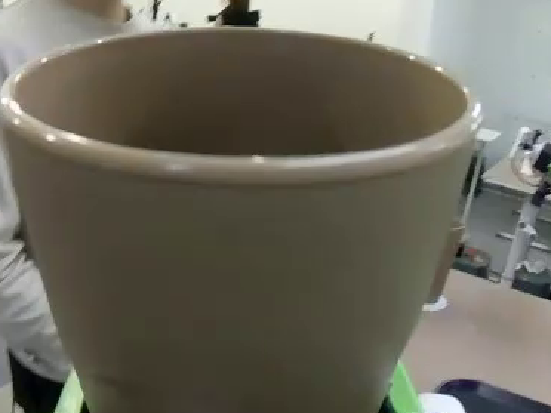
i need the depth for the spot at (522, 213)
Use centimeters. 219.9 cm.
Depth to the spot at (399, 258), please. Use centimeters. 6.8 cm.
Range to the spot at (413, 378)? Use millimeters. 731 mm.
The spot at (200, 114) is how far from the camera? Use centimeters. 11.7 cm.
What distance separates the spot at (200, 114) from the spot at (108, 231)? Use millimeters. 62 mm.
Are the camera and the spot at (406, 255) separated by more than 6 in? No.
